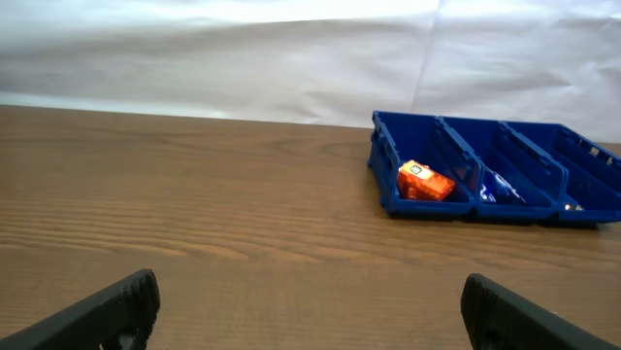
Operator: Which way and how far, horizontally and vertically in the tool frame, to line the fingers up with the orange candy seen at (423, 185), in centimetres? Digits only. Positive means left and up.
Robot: -12.8, -10.7
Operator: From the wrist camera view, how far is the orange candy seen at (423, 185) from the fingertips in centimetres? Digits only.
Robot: 32.2
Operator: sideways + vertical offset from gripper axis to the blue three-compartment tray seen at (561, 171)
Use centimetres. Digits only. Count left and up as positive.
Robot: -27.8, -8.1
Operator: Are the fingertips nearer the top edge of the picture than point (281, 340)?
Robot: yes
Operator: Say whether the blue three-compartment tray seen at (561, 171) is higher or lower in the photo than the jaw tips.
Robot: higher
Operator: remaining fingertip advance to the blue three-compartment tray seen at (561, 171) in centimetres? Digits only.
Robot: 26.9
